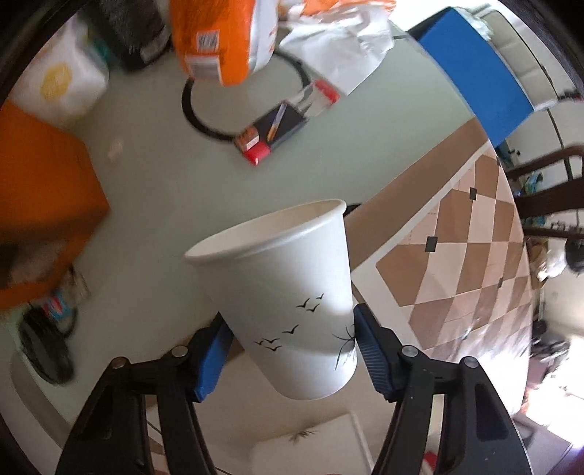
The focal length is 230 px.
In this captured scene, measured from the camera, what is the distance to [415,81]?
0.17m

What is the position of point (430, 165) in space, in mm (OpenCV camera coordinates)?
(132, -79, 177)

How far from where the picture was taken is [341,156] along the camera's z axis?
0.533 ft

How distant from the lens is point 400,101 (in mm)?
169

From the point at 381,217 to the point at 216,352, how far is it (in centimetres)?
15.2

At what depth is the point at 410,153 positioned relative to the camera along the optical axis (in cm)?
17.3

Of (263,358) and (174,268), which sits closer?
(263,358)

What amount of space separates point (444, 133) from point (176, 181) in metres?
0.26

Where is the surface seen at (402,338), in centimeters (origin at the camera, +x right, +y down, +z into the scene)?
(10.2, 8.5, 18.1)

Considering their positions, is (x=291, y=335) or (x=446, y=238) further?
(x=446, y=238)

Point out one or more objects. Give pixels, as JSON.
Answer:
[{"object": "orange box", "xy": [39, 197]}, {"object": "orange bag", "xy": [218, 37]}, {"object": "blue box", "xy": [474, 69]}]

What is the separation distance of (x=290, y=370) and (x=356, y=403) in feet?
0.50

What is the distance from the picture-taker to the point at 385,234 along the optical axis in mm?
172

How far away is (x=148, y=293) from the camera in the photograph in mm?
144

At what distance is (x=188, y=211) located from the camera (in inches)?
5.78

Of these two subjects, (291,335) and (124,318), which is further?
(124,318)

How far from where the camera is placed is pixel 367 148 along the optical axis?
166 mm

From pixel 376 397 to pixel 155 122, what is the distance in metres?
0.33
